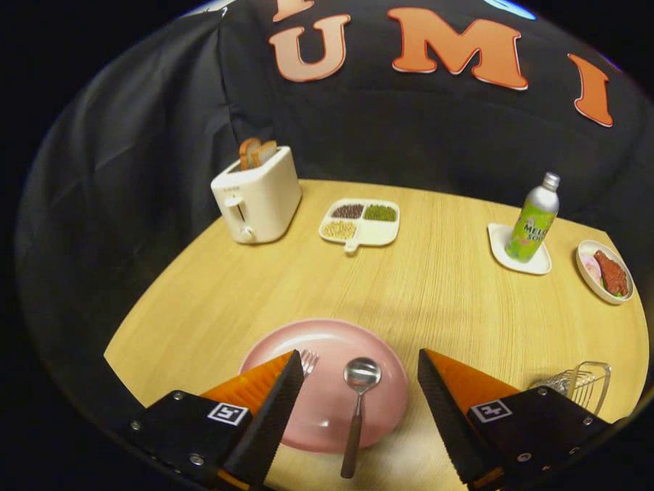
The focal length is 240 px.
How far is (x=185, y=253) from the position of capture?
51.3 cm

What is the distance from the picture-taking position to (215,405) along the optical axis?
6.7 centimetres

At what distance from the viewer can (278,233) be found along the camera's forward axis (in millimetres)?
484

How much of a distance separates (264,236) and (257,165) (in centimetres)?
16.5

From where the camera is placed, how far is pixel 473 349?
23.9 cm

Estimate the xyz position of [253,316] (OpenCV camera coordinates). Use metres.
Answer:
(-0.117, 0.123, 0.344)

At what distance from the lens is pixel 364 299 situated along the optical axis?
344mm

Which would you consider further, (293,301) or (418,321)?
(293,301)

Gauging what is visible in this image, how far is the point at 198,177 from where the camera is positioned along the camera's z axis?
81.0 cm

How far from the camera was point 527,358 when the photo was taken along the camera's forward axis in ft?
0.644

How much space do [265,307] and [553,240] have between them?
0.614m

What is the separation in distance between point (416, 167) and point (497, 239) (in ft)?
1.223

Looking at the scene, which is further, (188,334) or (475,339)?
(188,334)

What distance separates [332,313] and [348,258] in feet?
0.427

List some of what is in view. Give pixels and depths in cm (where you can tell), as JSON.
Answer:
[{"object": "plate", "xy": [325, 417], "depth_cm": 20.2}, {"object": "spoon", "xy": [358, 409], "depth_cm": 20.1}, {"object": "fork", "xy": [308, 361], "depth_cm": 26.5}, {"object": "wire holder", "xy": [580, 384]}]

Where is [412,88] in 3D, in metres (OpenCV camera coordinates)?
(0.201, -0.485, 0.470)

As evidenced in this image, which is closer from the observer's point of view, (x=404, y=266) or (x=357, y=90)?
(x=404, y=266)

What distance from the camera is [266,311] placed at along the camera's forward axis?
1.148ft
